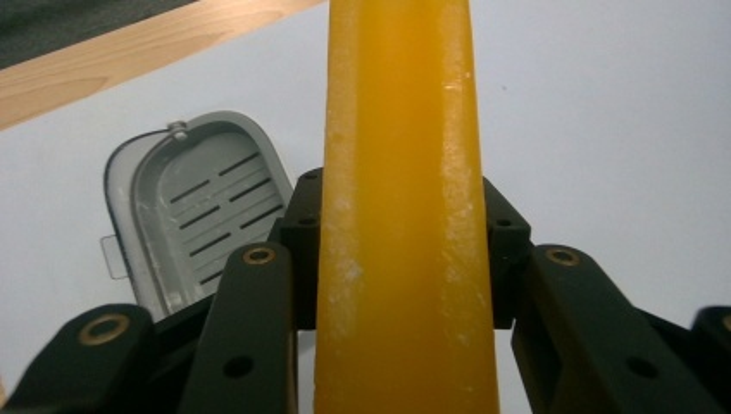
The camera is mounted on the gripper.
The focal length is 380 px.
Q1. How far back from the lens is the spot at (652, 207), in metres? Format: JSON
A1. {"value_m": 0.265}

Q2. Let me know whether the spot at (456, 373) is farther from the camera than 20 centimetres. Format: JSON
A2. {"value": false}

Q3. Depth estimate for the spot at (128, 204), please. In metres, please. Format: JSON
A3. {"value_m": 0.191}

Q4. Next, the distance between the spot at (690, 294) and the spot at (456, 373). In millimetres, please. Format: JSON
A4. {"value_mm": 274}

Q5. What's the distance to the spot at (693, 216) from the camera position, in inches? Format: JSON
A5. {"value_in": 10.5}

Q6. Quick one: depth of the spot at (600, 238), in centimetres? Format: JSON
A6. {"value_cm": 25.5}

